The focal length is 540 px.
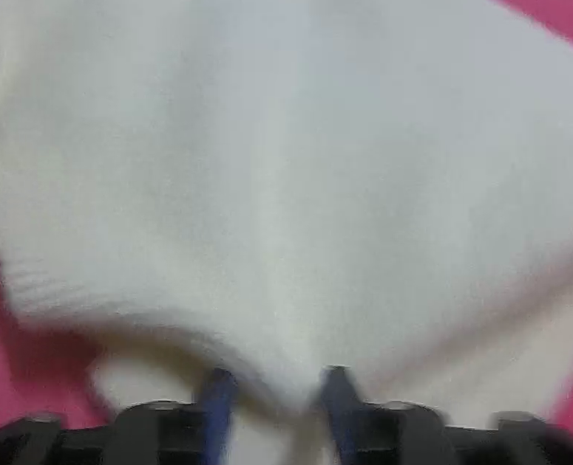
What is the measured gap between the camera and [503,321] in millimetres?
180

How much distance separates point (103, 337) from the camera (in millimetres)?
158

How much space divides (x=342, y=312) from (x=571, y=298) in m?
0.101

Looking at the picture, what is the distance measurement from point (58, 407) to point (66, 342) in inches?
0.92

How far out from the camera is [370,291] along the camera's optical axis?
0.173 meters

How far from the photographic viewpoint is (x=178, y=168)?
0.602 ft

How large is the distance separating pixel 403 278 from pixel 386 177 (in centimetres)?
4.0

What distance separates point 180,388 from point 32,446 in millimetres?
78

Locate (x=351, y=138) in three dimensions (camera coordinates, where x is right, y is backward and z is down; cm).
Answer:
(2.4, -20.6, -3.5)

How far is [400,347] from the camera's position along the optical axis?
164 mm

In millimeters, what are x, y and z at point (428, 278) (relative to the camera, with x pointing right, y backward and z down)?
(46, -176, 15)

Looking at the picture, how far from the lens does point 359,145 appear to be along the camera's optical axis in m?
0.205

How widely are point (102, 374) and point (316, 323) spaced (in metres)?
0.066

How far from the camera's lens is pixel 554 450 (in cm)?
7.6

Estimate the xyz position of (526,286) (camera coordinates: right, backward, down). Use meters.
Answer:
(0.083, -0.179, 0.018)

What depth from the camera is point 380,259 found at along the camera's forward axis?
18.0 centimetres

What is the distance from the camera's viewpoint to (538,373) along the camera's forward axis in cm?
18.4
